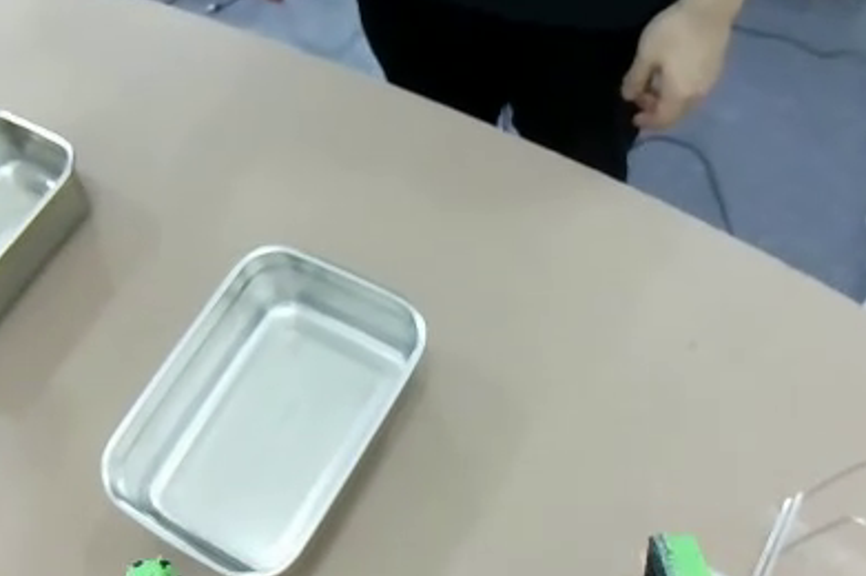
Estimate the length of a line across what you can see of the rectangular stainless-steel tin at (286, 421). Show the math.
True size: about 13.0 cm
Edge pixels: (173, 351), (355, 464)
Size in the image = sqrt((355 - 173)^2 + (464 - 351)^2) = 214 px
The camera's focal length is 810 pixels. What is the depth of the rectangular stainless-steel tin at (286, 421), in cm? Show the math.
Depth = focal length * true size / size in the image = 810 * 13.0 / 214 = 49.2 cm
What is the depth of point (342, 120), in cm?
59.4
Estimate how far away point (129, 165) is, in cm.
59.1
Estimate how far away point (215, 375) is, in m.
0.51
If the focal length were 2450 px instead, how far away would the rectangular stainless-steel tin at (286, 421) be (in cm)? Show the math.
Depth = focal length * true size / size in the image = 2450 * 13.0 / 214 = 148.8 cm
